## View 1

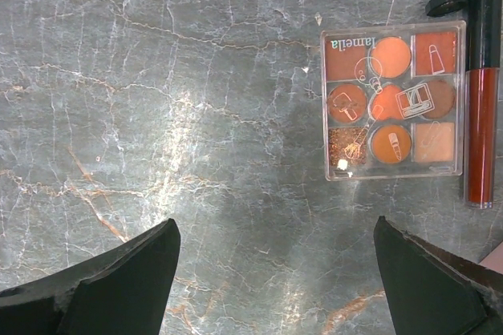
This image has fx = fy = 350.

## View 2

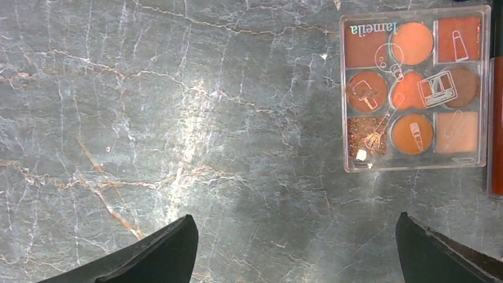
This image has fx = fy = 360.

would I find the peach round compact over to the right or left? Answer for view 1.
right
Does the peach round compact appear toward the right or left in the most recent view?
right
